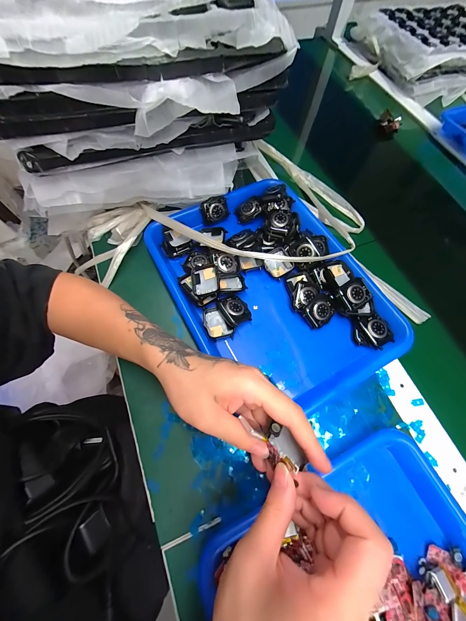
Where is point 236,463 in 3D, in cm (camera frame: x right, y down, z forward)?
(0.4, 16.9, 26.5)

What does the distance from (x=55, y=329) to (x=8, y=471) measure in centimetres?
16.5

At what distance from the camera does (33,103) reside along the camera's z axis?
0.227 metres

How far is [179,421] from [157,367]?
10.9cm

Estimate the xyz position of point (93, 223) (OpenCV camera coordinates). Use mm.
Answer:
(-220, -138, 377)

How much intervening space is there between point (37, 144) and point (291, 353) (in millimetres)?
372

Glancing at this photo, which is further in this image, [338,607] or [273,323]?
[273,323]

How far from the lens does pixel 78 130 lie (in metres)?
0.254

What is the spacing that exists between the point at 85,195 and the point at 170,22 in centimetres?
19.5

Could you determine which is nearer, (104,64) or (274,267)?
(104,64)

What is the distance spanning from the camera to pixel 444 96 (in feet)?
1.823

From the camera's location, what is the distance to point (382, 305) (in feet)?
1.052

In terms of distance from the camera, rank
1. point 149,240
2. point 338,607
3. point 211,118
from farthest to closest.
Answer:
point 149,240, point 211,118, point 338,607

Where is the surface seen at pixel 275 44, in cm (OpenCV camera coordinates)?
(4.3, -26.7, 24.0)

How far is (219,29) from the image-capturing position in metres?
0.228

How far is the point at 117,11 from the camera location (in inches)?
8.13

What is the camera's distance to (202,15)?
223 millimetres

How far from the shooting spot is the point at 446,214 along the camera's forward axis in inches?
42.37

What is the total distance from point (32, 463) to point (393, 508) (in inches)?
16.79

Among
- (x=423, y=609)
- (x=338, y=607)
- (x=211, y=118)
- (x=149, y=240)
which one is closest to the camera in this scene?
(x=338, y=607)

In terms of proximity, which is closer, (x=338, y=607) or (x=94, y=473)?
(x=338, y=607)

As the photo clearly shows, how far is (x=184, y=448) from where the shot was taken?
0.272 meters

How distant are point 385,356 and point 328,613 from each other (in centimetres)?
24.1
